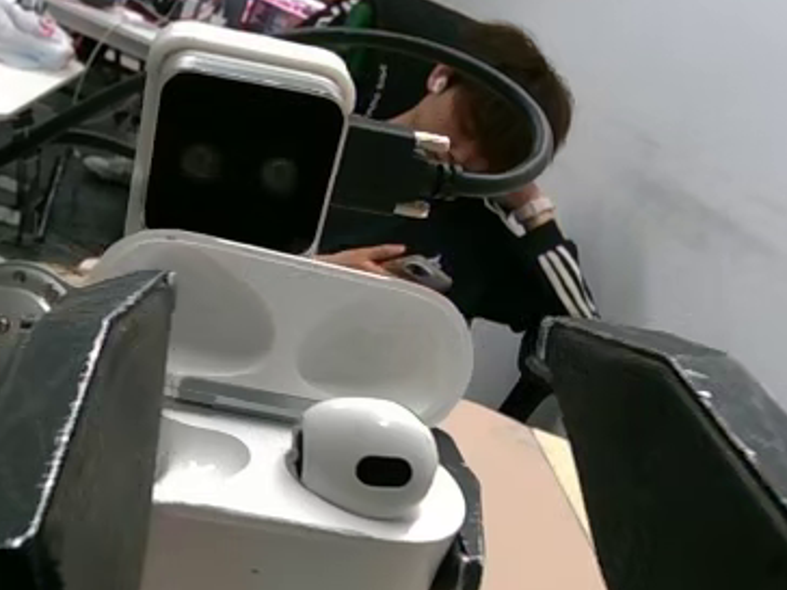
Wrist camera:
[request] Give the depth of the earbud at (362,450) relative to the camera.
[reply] In this image, the depth of the earbud at (362,450) is roughly 0.125 m.
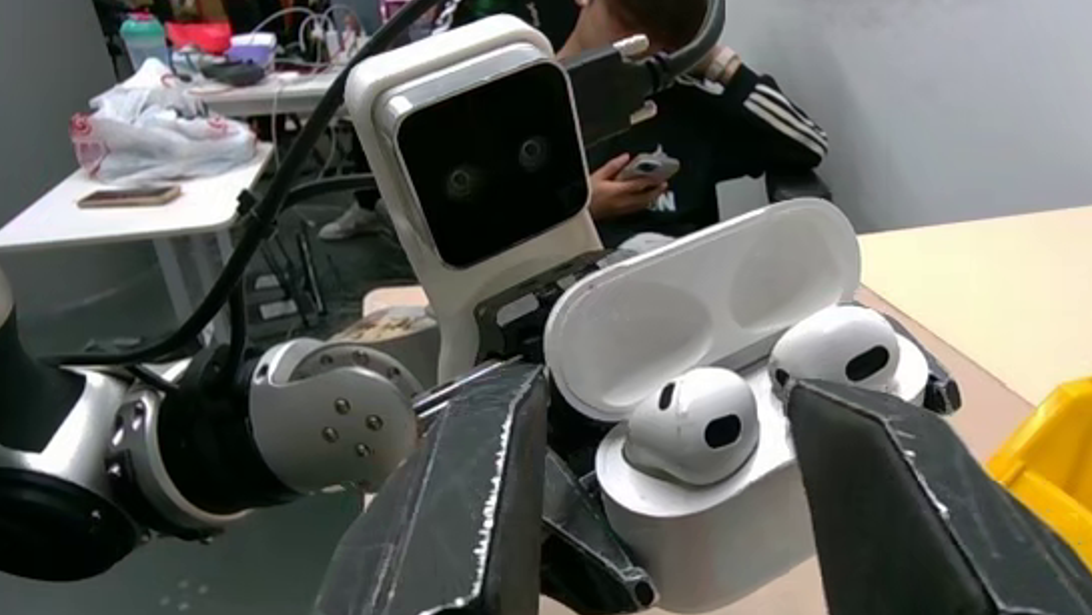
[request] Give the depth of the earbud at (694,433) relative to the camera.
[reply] In this image, the depth of the earbud at (694,433) is roughly 0.114 m.
